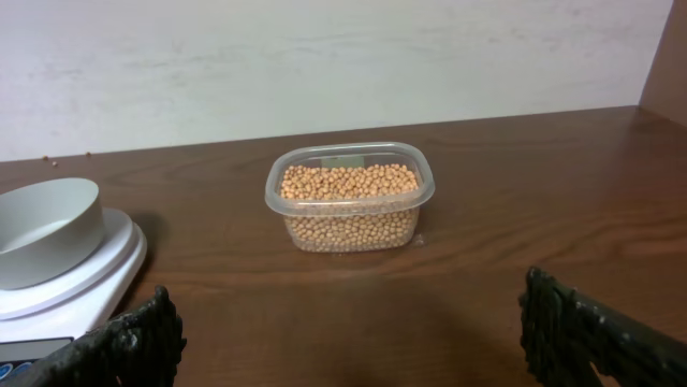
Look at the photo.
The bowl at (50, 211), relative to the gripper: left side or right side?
Left.
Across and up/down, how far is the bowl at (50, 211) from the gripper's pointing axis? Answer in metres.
Left by 0.298 m / down by 0.094 m.
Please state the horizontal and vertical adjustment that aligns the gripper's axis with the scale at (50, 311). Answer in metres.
Left by 0.240 m / down by 0.137 m.
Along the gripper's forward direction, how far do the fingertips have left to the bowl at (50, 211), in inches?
9.4 in.
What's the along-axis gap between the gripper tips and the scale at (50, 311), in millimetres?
145 mm.
